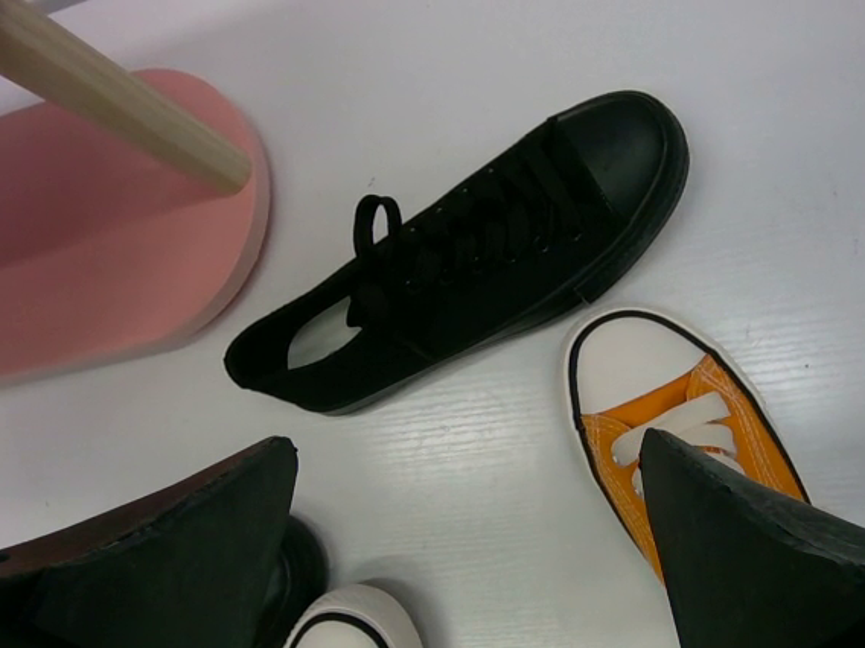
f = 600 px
Measured against the black shoe @ (469, 257), does the orange shoe @ (644, 365) sit left or right in the frame? right
The orange shoe @ (644, 365) remains still. In the picture, must the black shoe @ (469, 257) travel down or up to get to it? down
